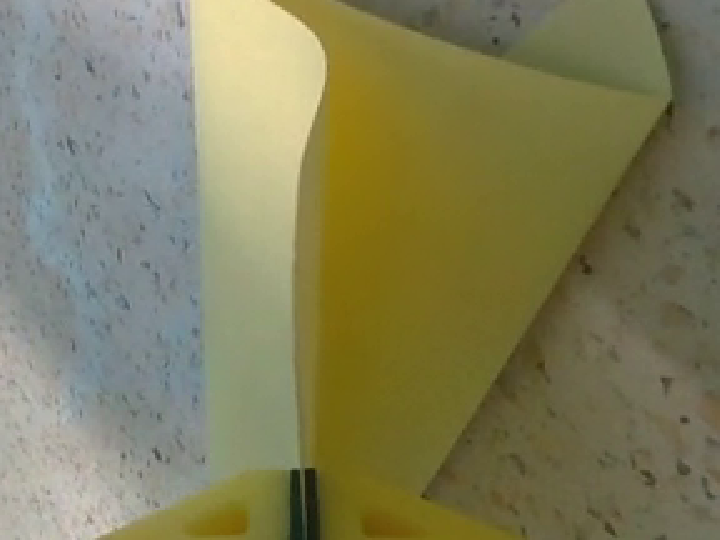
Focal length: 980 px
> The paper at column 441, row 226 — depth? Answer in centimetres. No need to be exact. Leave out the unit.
11
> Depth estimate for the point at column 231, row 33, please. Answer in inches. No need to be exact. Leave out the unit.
5
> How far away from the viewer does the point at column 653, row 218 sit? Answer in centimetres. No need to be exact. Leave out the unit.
10
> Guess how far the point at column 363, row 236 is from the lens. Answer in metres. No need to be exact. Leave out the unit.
0.11
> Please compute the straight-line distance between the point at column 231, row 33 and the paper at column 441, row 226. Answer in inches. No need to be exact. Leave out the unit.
2
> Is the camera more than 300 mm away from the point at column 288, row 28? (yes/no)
no
